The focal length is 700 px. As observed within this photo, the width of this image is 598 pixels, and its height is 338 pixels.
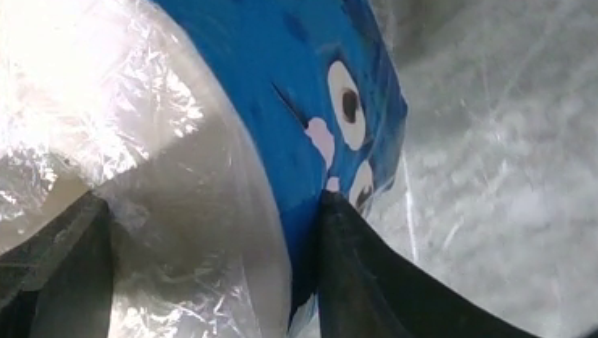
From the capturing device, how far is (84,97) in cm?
12.9

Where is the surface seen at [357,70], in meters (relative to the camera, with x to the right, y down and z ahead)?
(0.014, -0.024, 0.169)

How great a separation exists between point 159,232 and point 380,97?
0.074m

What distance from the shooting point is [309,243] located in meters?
0.140

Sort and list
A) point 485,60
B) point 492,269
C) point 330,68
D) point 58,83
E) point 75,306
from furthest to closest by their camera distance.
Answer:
point 492,269 → point 485,60 → point 330,68 → point 58,83 → point 75,306

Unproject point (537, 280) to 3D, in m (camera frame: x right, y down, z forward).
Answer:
(0.094, 0.044, 0.291)

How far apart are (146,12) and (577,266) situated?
22.2 cm

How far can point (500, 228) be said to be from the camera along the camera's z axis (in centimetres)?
28.7

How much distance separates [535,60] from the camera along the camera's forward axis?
0.843ft

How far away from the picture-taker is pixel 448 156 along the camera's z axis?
11.10 inches

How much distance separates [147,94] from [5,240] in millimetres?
54

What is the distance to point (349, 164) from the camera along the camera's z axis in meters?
0.160

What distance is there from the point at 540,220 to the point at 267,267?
179 millimetres

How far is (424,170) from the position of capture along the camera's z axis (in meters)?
0.288

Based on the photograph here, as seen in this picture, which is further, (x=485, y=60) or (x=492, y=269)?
(x=492, y=269)

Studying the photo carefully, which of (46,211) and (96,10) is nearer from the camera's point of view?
(96,10)

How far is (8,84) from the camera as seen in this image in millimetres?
133

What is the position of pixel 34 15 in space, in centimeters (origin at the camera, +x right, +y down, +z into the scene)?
(-4.9, -2.8, 12.5)

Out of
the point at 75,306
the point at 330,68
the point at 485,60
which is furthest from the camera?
the point at 485,60

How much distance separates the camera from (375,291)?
0.091 m

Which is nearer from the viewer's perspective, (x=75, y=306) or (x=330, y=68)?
(x=75, y=306)
